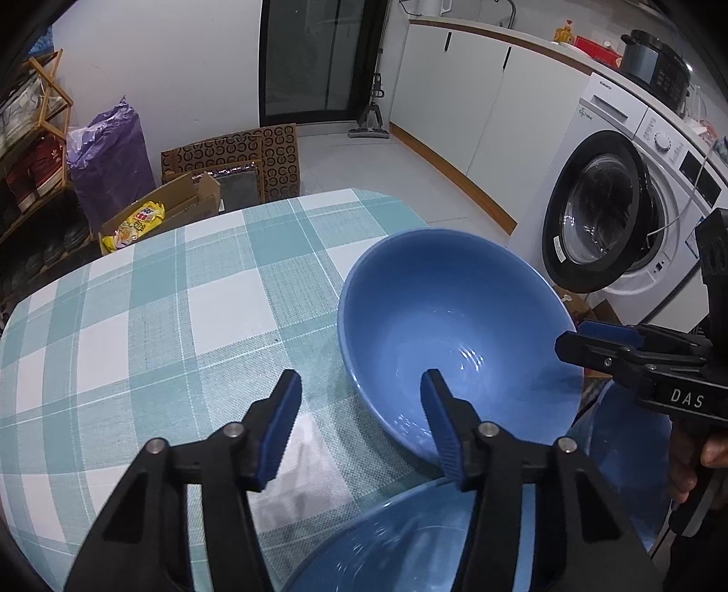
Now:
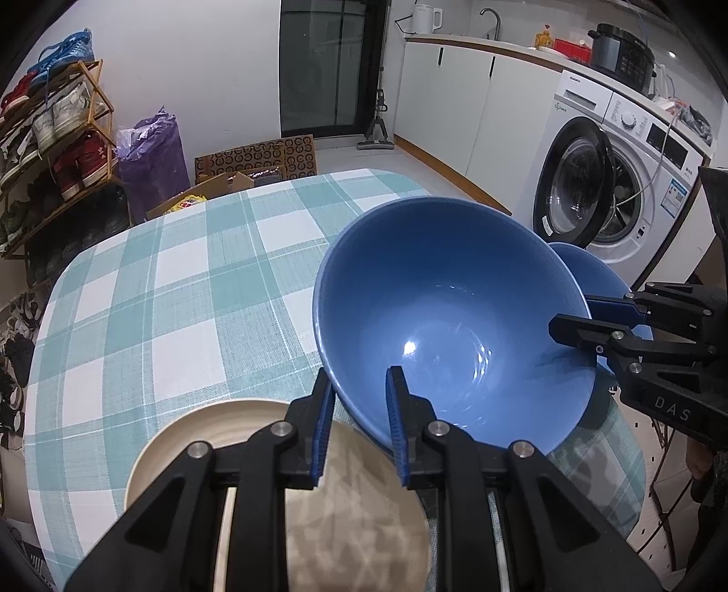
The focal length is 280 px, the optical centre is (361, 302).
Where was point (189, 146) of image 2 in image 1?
[152, 140]
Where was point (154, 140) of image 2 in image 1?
[103, 143]
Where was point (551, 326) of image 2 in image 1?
moved
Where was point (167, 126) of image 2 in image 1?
[121, 123]
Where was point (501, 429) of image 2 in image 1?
out of view
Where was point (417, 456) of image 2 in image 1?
on the gripper
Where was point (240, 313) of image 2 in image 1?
hidden
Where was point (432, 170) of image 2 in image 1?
[429, 164]
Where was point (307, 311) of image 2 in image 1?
hidden
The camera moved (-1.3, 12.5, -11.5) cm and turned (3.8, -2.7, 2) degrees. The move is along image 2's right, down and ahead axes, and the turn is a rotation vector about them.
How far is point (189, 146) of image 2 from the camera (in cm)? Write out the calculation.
In image 1: (152, 140)
Lens distortion: too large to triangulate
Depth ~ 80.1 cm
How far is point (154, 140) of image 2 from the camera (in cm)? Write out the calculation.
In image 1: (103, 143)
Lens distortion: too large to triangulate
Depth ~ 50.2 cm
